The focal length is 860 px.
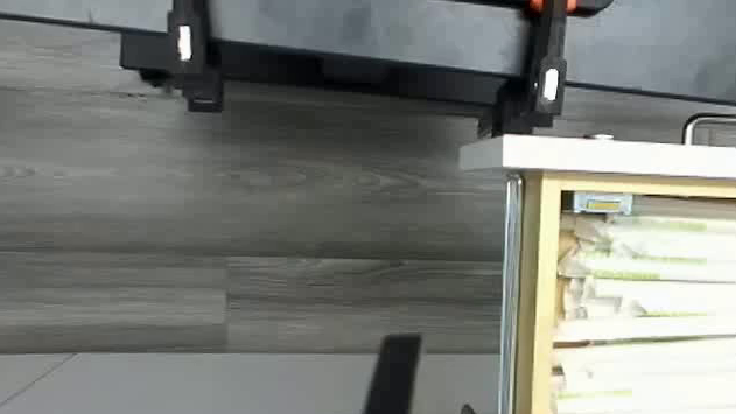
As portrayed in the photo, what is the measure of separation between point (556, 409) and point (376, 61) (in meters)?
0.269

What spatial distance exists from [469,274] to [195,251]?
39.8cm

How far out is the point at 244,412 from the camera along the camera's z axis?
0.980m

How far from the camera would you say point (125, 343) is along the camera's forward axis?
1251 mm

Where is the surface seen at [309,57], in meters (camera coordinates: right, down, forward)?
(-0.034, -0.091, 0.548)

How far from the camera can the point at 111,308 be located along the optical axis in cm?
125.1

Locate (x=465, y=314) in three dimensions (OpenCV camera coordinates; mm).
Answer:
(150, 164, 1290)

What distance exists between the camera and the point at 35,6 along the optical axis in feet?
1.748

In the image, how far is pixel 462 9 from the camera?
0.545 metres

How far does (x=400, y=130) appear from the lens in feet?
4.216

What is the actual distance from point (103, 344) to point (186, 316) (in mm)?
116

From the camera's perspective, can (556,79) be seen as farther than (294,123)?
No

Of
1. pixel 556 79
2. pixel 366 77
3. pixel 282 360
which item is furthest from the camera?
pixel 282 360

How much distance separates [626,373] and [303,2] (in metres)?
0.334

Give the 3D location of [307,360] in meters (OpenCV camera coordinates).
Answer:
(-0.085, 0.221, 1.234)

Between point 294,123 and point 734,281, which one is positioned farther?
point 294,123

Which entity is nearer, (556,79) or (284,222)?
(556,79)

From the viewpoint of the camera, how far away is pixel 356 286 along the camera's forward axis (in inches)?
50.23

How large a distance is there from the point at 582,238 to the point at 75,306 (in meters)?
0.862

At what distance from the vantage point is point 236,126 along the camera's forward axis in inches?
50.00

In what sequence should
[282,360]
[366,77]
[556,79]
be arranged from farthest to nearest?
[282,360], [366,77], [556,79]

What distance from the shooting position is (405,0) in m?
0.544

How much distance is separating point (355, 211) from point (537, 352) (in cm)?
76.6
